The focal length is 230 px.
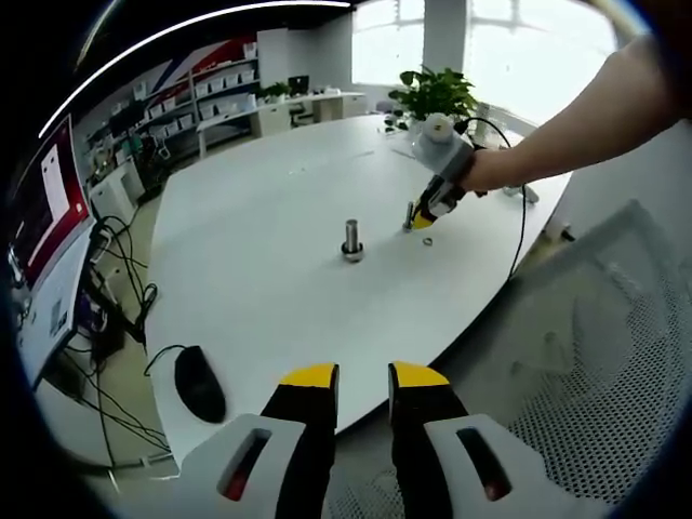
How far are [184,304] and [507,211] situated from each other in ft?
2.412

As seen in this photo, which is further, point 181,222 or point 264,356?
point 181,222

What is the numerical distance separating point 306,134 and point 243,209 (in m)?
0.652

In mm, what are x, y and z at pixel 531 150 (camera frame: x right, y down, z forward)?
(215, -141, 201)

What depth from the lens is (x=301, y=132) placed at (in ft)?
3.208

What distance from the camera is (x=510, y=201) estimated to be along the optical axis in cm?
53.0

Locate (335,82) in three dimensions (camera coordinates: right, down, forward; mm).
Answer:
(-478, -3571, 3487)

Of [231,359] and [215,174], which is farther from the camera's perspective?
[215,174]

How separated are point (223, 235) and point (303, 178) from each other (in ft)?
0.886

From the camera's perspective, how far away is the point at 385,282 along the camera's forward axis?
1.113 ft

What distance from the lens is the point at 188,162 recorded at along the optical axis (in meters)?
3.242

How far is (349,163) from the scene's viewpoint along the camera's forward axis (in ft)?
2.132

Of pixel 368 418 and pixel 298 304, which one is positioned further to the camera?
pixel 298 304

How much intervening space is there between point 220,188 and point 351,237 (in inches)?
20.70

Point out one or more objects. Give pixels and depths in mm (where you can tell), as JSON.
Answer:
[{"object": "forearm", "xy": [573, 131]}, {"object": "white table", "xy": [269, 269], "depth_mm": 358}, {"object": "small ring", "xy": [429, 241]}, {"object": "screen", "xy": [50, 216]}]

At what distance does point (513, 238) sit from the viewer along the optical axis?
0.417 m

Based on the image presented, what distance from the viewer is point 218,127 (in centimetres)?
365.8

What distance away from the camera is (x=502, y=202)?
52.1cm
